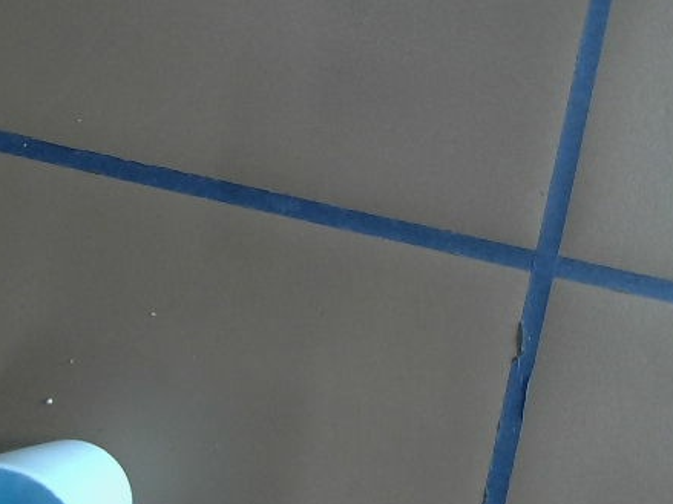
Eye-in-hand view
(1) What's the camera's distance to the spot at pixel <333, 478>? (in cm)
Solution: 32.0 cm, roughly.
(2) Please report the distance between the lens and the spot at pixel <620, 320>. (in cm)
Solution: Depth: 32.2 cm.
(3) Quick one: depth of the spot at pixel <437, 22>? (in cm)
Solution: Close to 32.5 cm.
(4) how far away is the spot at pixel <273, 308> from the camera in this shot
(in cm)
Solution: About 32.2 cm.
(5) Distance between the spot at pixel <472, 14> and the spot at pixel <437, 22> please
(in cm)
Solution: 1.7 cm or so.
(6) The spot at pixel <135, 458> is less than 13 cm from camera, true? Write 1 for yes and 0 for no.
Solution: 0
